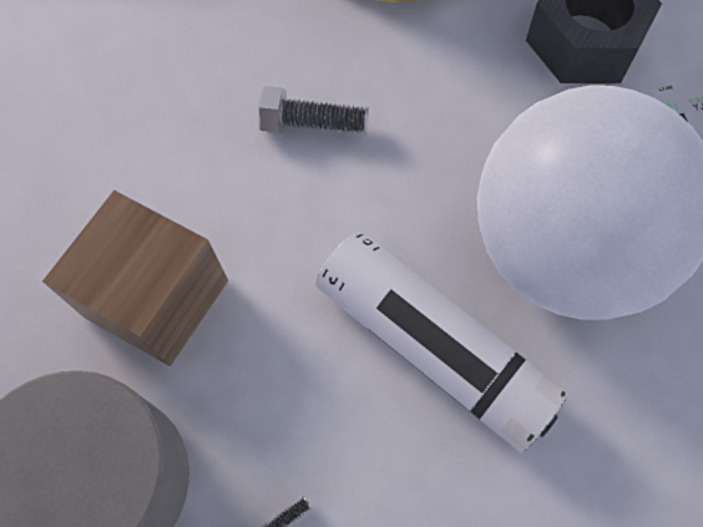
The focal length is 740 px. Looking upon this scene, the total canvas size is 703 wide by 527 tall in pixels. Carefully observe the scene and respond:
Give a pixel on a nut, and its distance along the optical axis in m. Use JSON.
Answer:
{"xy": [602, 3], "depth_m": 0.222}

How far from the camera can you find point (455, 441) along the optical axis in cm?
18.0

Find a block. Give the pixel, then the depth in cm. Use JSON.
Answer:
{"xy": [140, 277], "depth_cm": 17.0}

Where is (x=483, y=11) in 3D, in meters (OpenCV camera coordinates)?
(0.042, -0.080, 0.230)

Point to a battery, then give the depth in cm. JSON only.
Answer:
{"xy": [441, 341], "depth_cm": 17.1}

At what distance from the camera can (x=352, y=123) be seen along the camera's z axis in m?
0.206

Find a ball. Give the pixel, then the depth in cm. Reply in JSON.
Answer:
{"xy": [598, 202], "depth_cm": 14.6}

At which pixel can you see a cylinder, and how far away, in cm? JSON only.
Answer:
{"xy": [70, 472], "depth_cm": 15.5}

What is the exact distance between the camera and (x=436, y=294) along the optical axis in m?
0.178

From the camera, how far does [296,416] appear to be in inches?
7.23

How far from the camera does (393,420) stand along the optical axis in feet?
0.599

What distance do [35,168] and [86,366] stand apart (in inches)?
2.40

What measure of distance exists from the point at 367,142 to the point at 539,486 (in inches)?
4.12

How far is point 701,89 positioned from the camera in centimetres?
21.7

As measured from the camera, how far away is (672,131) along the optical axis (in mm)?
151

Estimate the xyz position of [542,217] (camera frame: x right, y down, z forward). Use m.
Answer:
(0.040, -0.010, 0.152)

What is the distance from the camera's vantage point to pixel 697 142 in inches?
6.09
